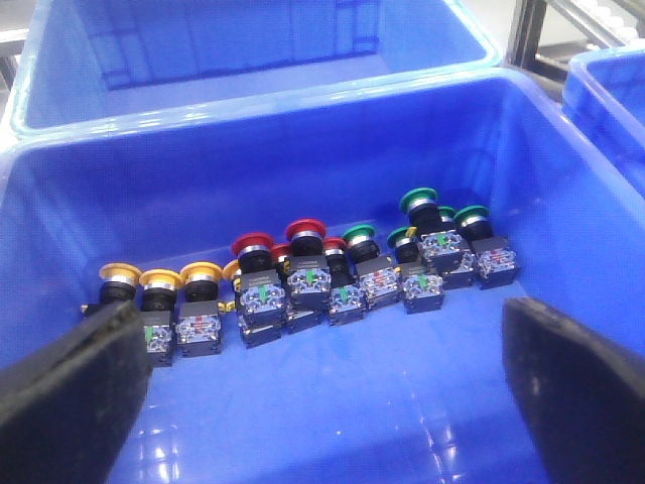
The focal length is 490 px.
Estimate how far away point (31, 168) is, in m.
0.373
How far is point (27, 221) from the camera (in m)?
0.363
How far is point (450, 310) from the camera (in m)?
0.455
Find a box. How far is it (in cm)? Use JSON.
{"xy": [111, 66], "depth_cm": 66.0}
